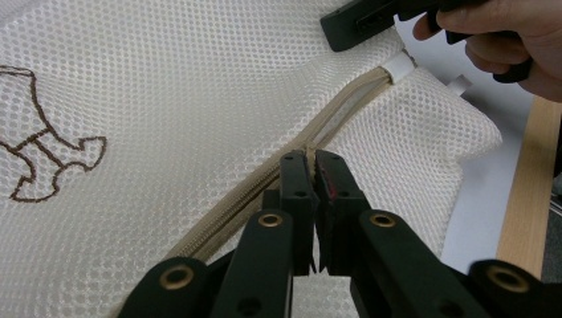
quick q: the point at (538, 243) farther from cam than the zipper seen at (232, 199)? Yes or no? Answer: yes
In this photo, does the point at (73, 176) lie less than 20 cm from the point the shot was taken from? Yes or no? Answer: yes
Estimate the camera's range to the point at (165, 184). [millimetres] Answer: 121 mm
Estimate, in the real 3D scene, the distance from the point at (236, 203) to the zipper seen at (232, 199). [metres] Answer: 0.002 m
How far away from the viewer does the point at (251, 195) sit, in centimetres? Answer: 10.7 cm
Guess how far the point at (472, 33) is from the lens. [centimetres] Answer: 16.0 cm
